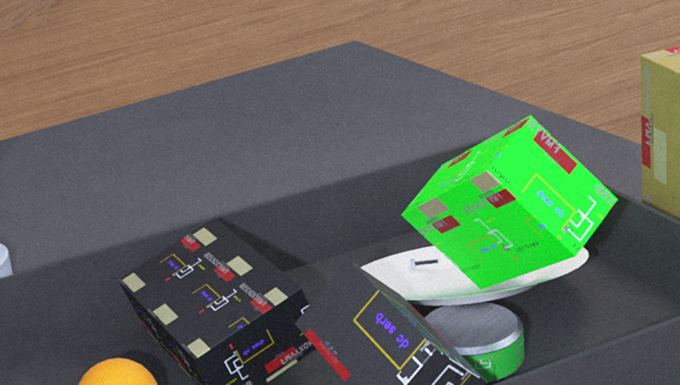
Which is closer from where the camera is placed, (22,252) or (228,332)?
(228,332)

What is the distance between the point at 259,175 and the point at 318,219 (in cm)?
24.8

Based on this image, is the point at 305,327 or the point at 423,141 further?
the point at 423,141

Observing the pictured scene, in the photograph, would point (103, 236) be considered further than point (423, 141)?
No

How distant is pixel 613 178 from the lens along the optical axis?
152.1cm

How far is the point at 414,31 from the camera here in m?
4.241

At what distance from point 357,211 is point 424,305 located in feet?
0.478

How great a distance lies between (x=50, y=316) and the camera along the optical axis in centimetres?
128.2

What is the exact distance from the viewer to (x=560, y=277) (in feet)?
4.333

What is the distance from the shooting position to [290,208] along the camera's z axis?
4.473 feet

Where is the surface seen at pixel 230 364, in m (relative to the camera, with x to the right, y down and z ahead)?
(-0.085, 0.133, 1.147)

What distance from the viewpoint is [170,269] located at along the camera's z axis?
1253 millimetres

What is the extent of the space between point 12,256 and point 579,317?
577mm

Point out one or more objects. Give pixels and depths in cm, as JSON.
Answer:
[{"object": "box", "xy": [379, 335], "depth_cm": 106.7}]

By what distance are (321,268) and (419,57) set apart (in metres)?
2.685

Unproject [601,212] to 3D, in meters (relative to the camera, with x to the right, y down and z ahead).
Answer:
(0.194, 0.015, 1.100)

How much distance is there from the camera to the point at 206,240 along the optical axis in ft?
4.168

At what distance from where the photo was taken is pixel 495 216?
3.668 feet
